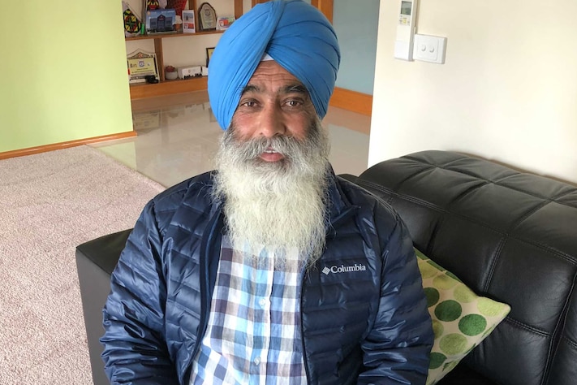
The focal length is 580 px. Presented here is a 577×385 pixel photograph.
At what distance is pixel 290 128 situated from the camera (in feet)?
3.95

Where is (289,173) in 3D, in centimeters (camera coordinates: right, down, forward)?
(0, -4, 121)

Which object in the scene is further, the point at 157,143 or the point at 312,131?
the point at 157,143

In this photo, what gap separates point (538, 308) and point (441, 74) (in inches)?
39.8

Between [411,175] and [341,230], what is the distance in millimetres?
558

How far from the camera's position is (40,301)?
2.37m

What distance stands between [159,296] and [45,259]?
67.7 inches

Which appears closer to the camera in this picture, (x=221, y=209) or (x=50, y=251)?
(x=221, y=209)

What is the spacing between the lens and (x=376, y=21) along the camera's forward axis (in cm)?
492

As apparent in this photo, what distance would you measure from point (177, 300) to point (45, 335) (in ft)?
4.13

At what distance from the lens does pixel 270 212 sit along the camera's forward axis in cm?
122

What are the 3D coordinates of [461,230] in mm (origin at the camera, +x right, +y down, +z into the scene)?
(432, 94, 1472)

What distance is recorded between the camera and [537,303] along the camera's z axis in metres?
1.31

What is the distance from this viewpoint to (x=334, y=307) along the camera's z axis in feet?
3.77

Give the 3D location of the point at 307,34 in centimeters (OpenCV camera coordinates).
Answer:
(4, -32, 117)

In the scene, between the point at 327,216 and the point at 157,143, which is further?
the point at 157,143

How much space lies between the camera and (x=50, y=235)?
2.90 m

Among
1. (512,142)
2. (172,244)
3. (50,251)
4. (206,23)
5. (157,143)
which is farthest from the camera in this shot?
(206,23)

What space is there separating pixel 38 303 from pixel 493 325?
1.81 metres

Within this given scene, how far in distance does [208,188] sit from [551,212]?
82 cm

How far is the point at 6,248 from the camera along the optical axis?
2.76 metres

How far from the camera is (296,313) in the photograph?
115cm

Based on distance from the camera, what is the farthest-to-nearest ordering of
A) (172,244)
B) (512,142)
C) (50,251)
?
1. (50,251)
2. (512,142)
3. (172,244)
